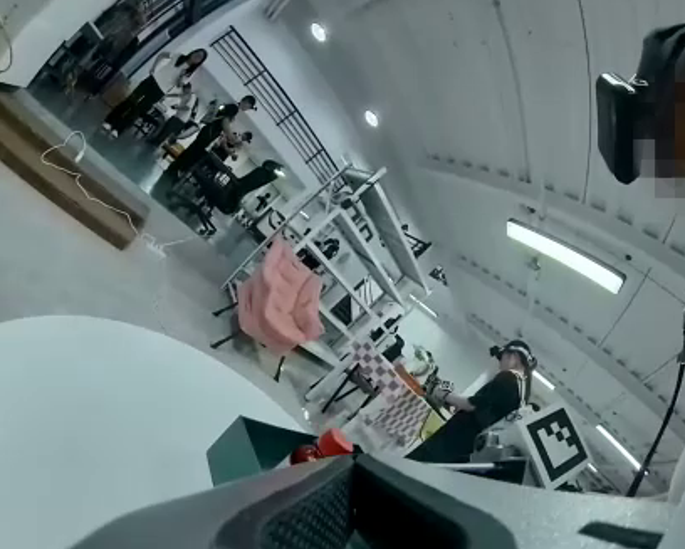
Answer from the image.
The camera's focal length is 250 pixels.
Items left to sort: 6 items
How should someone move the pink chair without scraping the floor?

Lift it rather than drag it.

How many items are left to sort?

There are 6 items left to sort.

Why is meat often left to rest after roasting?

So it keeps its juices.

Of the two, the box at <249, 447> and pixel <192, 261>, which one is farther back?

pixel <192, 261>

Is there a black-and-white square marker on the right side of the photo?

Yes, a black-and-white square marker is on the right.

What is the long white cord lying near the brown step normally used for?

Carrying electrical power.

What's the camera depth reading for pixel <281, 252>?

219 cm

